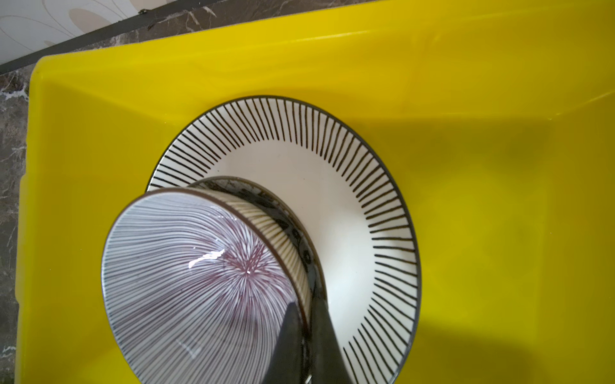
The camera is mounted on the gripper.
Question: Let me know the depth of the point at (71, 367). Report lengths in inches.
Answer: About 7.0 inches from the camera.

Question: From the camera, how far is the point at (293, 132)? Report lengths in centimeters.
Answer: 14.6 centimeters, roughly.

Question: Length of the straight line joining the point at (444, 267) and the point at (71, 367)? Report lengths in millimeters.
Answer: ~305 millimeters

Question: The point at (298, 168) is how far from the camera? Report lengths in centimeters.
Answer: It's about 15.6 centimeters away.

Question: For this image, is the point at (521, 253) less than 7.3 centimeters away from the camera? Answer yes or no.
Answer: no

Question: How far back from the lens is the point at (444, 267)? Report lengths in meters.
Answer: About 0.157 meters from the camera.

